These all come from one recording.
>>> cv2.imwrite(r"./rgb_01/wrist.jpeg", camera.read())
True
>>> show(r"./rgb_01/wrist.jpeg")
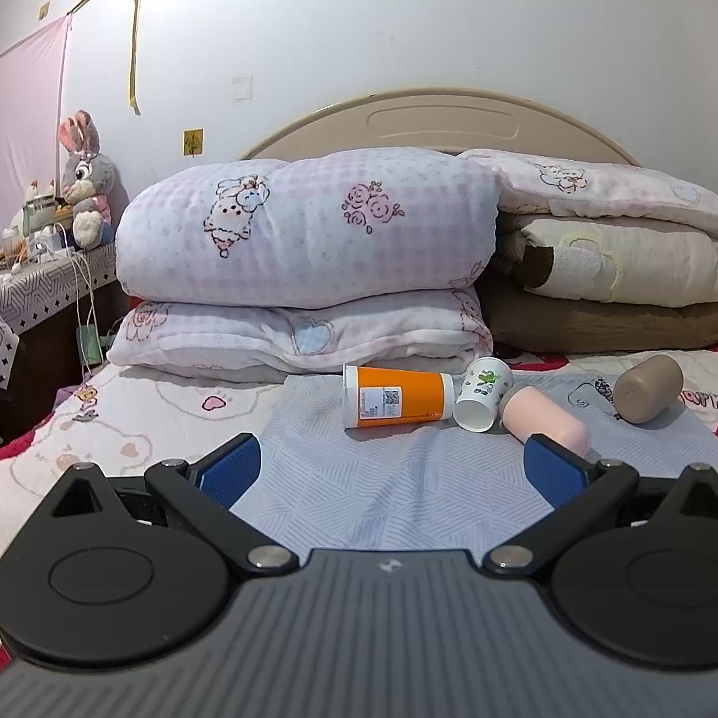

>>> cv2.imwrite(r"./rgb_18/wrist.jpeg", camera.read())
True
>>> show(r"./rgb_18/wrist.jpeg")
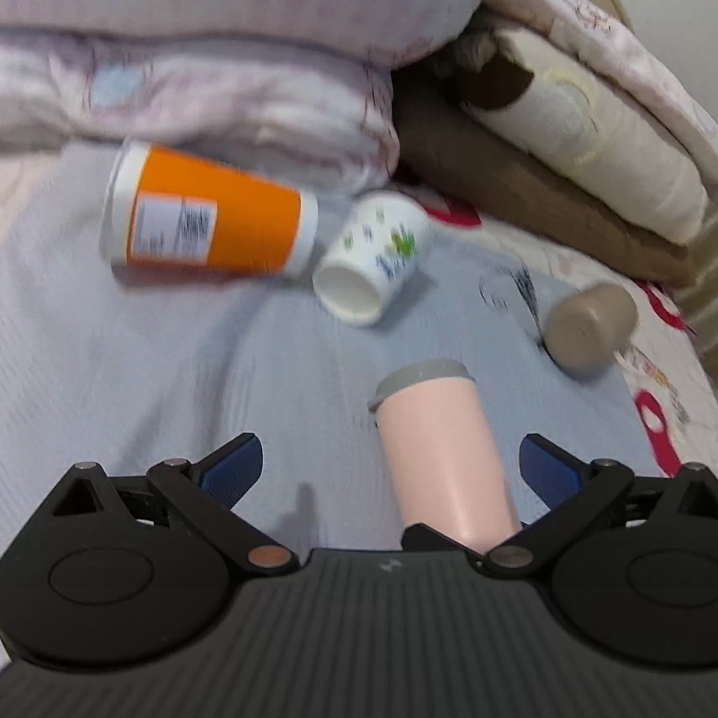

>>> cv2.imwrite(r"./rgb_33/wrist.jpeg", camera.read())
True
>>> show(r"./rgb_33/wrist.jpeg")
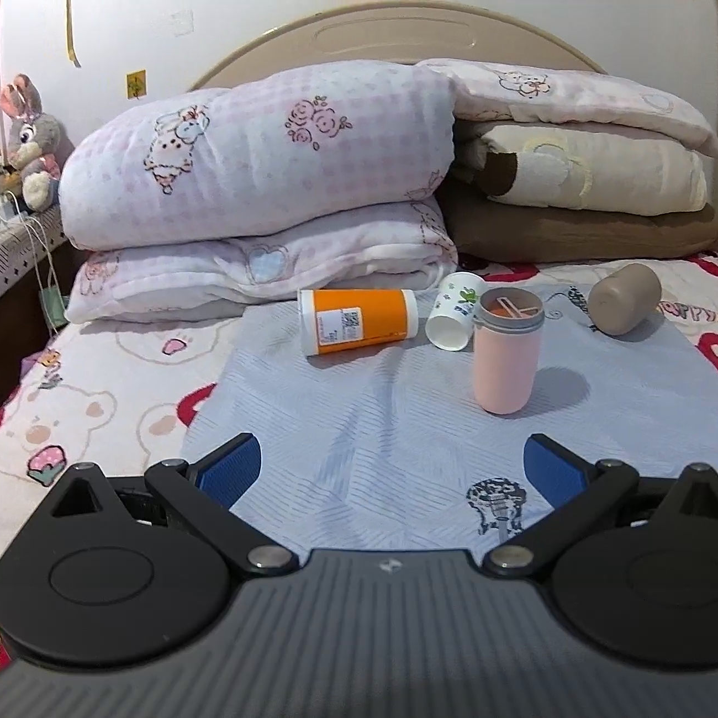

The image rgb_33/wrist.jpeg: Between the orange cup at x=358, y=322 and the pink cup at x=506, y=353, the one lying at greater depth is the orange cup.
